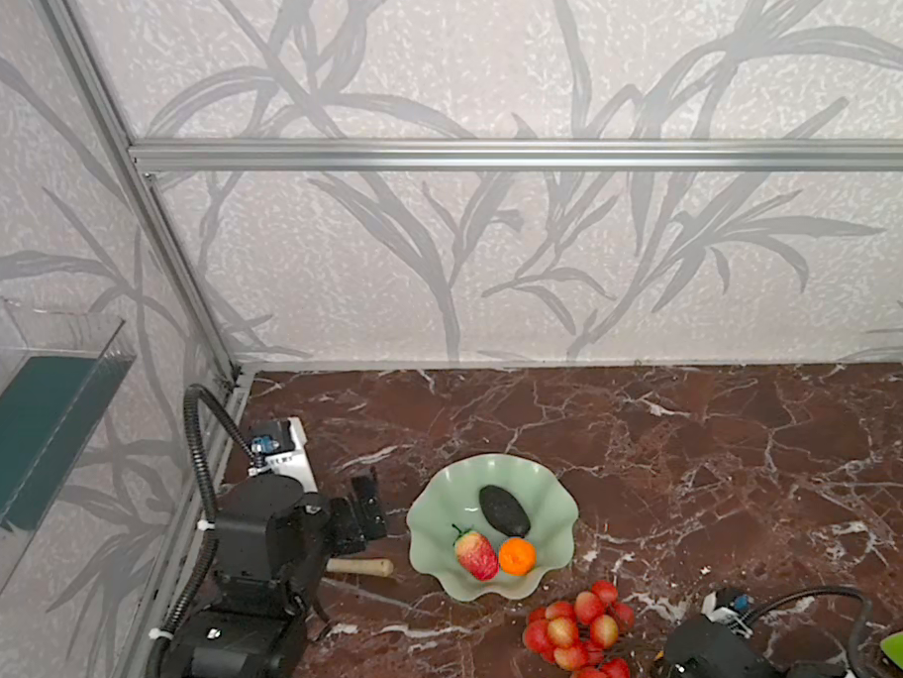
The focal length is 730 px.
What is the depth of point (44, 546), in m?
0.84
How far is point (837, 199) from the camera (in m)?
1.05
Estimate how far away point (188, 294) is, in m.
1.11
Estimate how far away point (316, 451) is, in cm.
113.5
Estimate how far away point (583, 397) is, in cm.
120.5
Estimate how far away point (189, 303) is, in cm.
111.8
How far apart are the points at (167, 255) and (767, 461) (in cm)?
94.0
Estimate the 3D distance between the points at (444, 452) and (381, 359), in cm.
25.0
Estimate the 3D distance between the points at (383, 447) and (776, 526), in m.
0.60
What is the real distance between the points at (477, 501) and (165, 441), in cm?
48.9
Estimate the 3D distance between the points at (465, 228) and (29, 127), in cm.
53.0
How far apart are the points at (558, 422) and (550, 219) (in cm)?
31.3
